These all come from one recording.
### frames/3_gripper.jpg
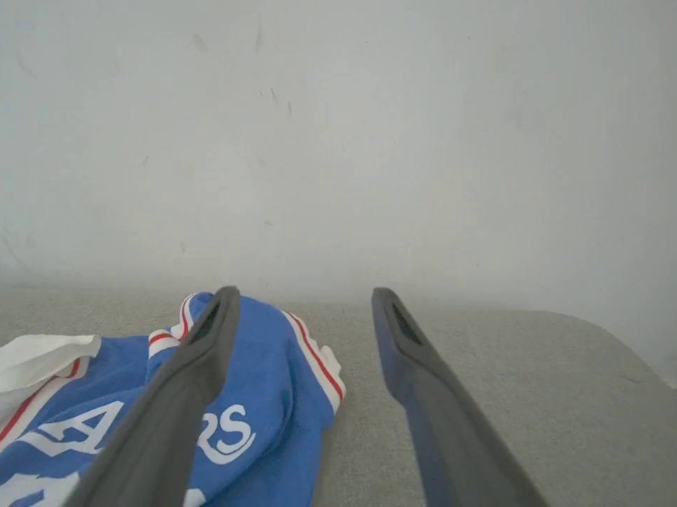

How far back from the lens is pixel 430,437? 0.067 m
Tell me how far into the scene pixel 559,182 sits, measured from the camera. 0.468 m
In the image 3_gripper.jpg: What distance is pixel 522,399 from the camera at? 0.318 m
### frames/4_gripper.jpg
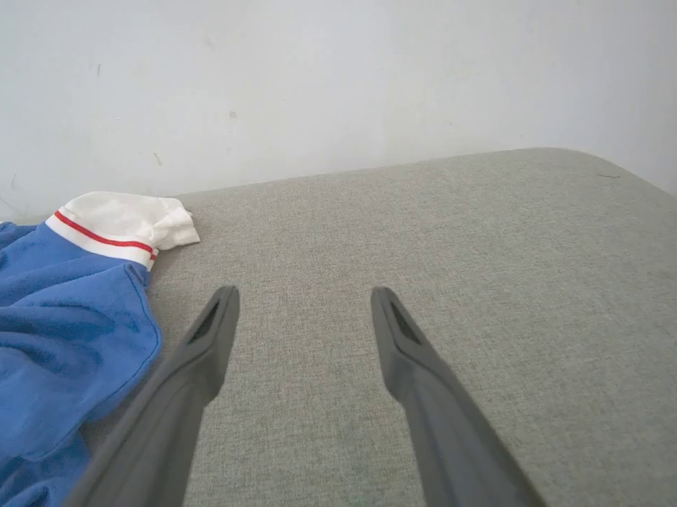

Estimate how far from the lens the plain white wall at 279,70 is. 0.443 m
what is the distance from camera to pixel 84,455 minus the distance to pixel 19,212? -0.360 m
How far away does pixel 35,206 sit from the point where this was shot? 0.505 m
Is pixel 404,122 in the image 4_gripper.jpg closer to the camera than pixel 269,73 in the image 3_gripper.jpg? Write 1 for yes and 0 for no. 0
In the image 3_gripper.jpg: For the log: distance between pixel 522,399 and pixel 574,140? 0.314 m
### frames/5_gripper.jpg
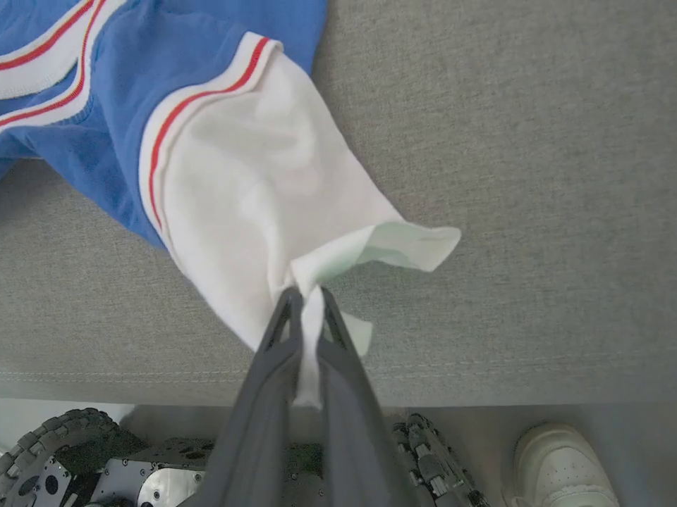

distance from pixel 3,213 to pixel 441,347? 0.272 m
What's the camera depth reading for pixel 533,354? 0.160 m
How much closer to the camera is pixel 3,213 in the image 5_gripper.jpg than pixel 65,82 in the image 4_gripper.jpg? 0.207 m
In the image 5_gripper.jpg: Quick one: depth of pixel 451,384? 0.168 m
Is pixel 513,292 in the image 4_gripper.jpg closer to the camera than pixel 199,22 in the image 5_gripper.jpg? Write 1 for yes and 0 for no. 0
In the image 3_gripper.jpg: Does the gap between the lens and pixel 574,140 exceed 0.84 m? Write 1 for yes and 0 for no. 0
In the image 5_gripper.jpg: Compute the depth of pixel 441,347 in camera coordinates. 0.164 m
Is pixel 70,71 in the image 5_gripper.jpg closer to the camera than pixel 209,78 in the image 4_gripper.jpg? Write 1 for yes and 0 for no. 1
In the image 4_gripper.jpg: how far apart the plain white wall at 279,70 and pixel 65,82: 0.275 m
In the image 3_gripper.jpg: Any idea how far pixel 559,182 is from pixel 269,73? 0.383 m
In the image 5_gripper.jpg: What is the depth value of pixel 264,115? 0.134 m
